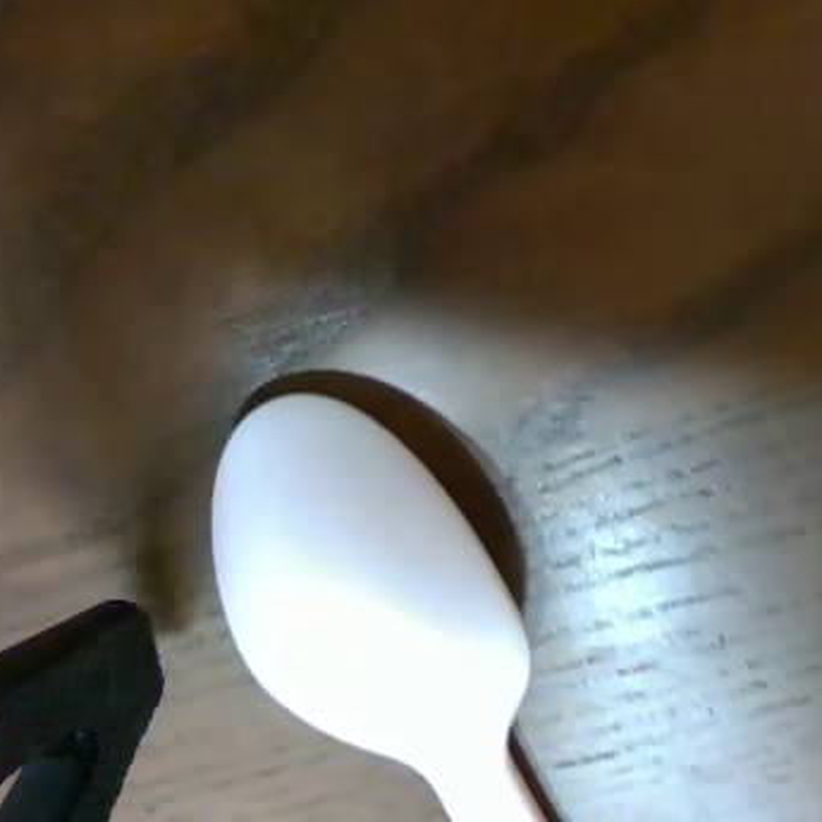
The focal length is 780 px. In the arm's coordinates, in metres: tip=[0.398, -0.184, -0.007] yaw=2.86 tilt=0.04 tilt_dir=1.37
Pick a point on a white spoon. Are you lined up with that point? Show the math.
White spoon: at (371, 589)
Where the gripper would land: (509, 673)
Gap right in the image ≈ -0.015 m
Gap up in the image ≈ 0.015 m
Image right, in the arm's axes = (cos(yaw), sin(yaw)) = (cos(2.86), sin(2.86)) = (-0.961, 0.278)
Image up, in the arm's axes = (-sin(yaw), cos(yaw)) = (-0.278, -0.961)
Move = gap right × image right + gap up × image up = -0.015 × (-0.961, 0.278) + 0.015 × (-0.278, -0.961) = (0.010, -0.019) m
Target = tip + move = (0.398, -0.184) + (0.010, -0.019) = (0.408, -0.203) m
Length of the move = √(0.010² + (-0.019)²) = 0.021 m
Lined up (within 0.02 m)? 0.021 ≥ 0.02, so no
